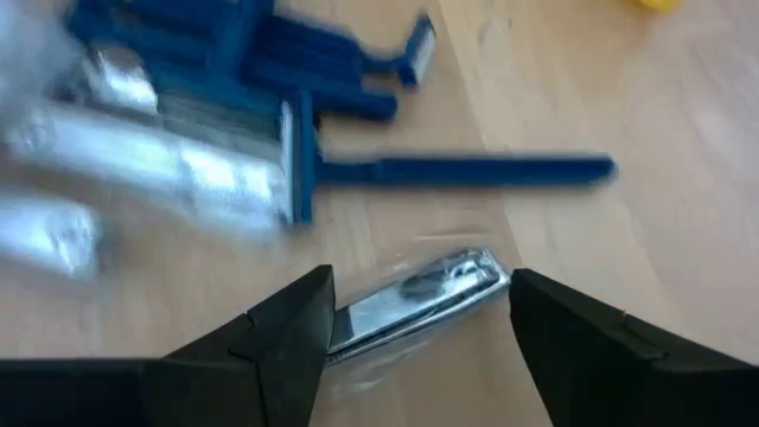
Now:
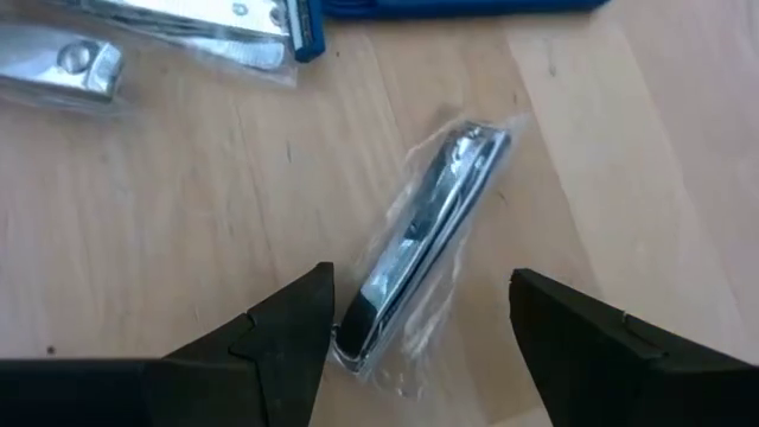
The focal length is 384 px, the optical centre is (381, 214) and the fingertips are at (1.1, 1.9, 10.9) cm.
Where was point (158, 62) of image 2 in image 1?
[145, 229]
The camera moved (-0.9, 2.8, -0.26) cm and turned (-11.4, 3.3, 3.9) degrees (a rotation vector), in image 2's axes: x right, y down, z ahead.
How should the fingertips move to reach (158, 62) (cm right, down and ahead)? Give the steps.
Match in image 1: (145, 229)
Lens distortion: small
Without the rotation = (145, 229) rotated by (11.4, -3.3, -3.9) degrees = (110, 169)
Shift in y = 169 - 62 = 107 px
Pixels from centre = 169 - 214 = -45 px
Depth = (focal length × move down - pixels from centre × move ahead) / shift = (384 × 2.8 - (-45) × (-0.26)) / 107 = (1075.2 - 11.7) / 107 = 1063.5 / 107 = 9.9 cm
Right of the camera = (x - centre x) × depth / focal length = (158 - 381) × 9.9 / 384 = -5.7 cm
Down from the camera = (y - centre y) × depth / focal length = (62 - 214) × 9.9 / 384 = -3.9 cm
Offset = (right, down, depth) - fingertips = (-5.7, -3.9, 9.9) - (1.1, 1.9, 10.9) = (-6.8, -5.8, -1.0) cm
Between the fingers? no
